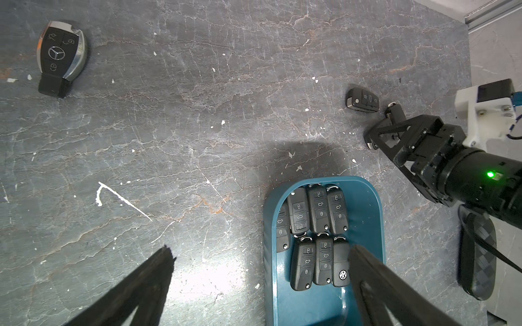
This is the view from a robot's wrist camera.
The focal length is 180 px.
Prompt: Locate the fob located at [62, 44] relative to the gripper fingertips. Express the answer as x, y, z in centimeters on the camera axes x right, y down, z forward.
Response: (-20.7, -16.0, 9.5)

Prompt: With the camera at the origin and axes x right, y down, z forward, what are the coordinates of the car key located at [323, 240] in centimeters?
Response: (9.5, 11.8, 27.4)

